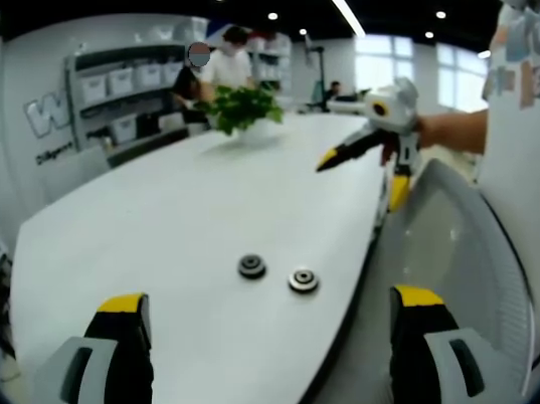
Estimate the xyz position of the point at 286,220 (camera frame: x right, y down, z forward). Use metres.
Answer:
(0.034, 0.039, 0.447)

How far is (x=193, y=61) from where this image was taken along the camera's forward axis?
2029 millimetres

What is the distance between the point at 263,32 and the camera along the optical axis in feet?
10.34

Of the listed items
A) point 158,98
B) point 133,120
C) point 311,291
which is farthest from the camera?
point 158,98

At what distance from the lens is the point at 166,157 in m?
0.98

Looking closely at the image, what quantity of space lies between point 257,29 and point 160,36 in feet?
8.21

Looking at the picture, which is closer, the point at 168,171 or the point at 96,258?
the point at 96,258

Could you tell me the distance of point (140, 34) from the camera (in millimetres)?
1521

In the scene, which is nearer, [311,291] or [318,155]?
[311,291]

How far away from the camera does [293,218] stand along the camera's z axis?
45.1 centimetres

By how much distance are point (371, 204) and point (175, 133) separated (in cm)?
283.2

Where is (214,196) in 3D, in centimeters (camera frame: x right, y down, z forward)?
(-15.0, -1.5, 56.7)

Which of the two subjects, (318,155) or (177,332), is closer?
(177,332)

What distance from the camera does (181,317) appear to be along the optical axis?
256 millimetres

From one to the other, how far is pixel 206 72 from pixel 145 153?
145.8cm

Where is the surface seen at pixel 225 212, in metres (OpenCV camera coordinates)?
(-0.103, 0.025, 0.492)

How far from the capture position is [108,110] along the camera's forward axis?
183.6 cm

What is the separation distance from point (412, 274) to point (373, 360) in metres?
0.12

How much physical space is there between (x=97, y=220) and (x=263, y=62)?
380.4cm

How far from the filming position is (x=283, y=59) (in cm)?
367.8

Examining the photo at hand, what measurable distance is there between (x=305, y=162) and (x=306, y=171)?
8.3 cm

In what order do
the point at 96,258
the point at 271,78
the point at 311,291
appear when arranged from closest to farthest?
the point at 311,291, the point at 96,258, the point at 271,78

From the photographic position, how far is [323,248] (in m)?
0.36
